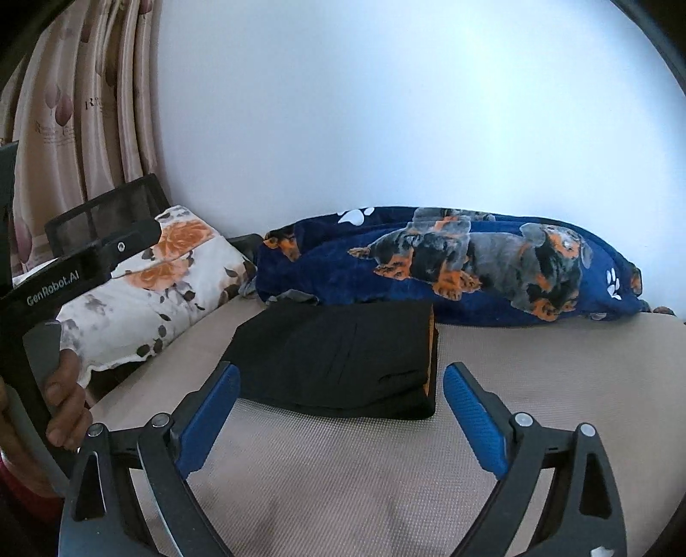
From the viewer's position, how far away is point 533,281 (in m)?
0.419

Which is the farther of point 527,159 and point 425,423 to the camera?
point 527,159

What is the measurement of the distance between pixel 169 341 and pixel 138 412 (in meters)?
0.241

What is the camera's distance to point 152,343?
508 millimetres

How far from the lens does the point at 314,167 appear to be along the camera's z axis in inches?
25.20

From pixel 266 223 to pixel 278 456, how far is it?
675 mm

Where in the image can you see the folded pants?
(339,364)

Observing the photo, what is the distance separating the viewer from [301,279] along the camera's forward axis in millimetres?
595

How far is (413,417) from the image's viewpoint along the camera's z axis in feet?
0.956

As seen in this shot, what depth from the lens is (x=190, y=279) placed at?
0.644m

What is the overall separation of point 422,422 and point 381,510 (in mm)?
123

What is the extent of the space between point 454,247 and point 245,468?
491 mm

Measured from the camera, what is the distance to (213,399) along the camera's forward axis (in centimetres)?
8.5

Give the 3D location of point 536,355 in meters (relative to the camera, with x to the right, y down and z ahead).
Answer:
(0.317, 0.108, 0.329)

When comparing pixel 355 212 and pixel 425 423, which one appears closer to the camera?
pixel 425 423

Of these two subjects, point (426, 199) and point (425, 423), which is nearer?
point (425, 423)

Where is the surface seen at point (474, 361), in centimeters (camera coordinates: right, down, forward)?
(20.5, 11.2, 35.5)

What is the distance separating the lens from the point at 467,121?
1.458ft
